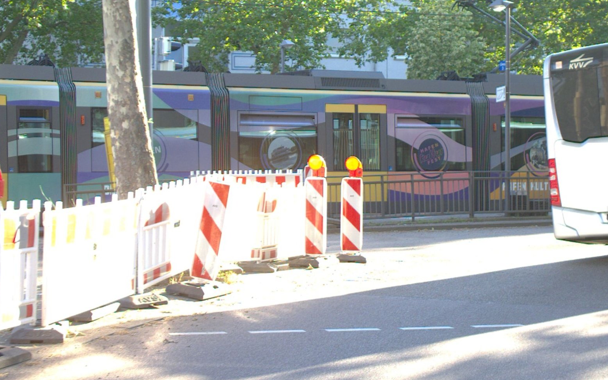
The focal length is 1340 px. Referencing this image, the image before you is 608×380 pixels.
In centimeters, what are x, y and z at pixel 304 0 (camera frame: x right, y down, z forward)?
(3, -672, 4761)

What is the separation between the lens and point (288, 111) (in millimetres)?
28117

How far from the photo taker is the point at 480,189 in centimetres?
2717

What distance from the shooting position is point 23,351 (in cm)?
973

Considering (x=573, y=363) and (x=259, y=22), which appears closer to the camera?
(x=573, y=363)

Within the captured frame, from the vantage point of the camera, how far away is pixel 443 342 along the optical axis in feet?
36.8

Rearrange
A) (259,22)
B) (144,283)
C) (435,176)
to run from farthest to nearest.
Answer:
1. (259,22)
2. (435,176)
3. (144,283)

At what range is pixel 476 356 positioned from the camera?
10.5 metres

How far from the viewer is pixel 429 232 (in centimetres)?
2570

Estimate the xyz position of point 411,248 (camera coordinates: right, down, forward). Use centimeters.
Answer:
(178, 97, 2220)

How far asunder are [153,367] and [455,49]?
29.6 meters

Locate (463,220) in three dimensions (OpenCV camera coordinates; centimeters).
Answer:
(321, 61, 2698)

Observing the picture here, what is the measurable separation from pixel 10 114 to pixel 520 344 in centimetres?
1575

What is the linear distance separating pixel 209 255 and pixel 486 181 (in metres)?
17.4

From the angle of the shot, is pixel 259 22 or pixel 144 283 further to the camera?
pixel 259 22

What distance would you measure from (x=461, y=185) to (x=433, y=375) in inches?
817

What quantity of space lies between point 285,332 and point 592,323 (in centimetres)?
307

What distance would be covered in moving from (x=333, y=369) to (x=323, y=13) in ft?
128

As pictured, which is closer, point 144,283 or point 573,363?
point 573,363

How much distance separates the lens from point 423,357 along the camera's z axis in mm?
10494

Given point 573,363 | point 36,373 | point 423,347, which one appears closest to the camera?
point 36,373

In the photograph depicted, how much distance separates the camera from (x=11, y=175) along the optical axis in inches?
981

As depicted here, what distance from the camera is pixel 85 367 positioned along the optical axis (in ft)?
31.7
